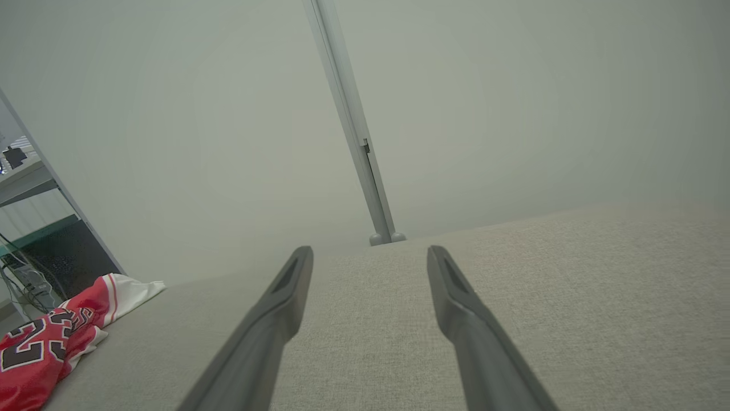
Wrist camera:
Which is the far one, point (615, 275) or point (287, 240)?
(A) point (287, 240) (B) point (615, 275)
A
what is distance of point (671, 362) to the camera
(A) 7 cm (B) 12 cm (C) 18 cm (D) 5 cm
C
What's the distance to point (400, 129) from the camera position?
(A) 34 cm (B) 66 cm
B
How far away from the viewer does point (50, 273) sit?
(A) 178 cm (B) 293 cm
A
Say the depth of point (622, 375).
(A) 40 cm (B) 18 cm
B
